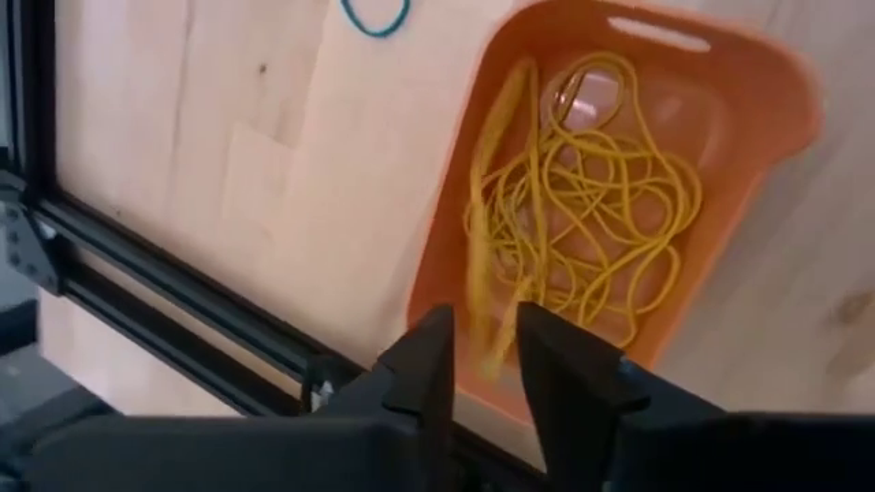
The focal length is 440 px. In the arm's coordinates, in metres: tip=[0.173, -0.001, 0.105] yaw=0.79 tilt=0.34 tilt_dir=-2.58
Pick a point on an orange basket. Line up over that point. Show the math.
Orange basket: at (730, 100)
Going straight down, the gripper lands at: (536, 233)
Error right in the picture ≈ 0.070 m
Error up in the picture ≈ 0.058 m
Picture right, in the arm's axes = (cos(yaw), sin(yaw)) = (cos(0.79), sin(0.79)) = (0.704, 0.710)
Picture up, in the arm's axes = (-sin(yaw), cos(yaw)) = (-0.710, 0.704)
Move = error right · picture right + error up · picture up = 0.070 · (0.704, 0.710) + 0.058 · (-0.710, 0.704) = (0.008, 0.091) m
Target = tip + move = (0.173, -0.001) + (0.008, 0.091) = (0.181, 0.090) m
Distance to move = √(0.008² + 0.091²) = 0.091 m
Lined up before moving (within 0.02 m)? 0.091 ≥ 0.02, so no
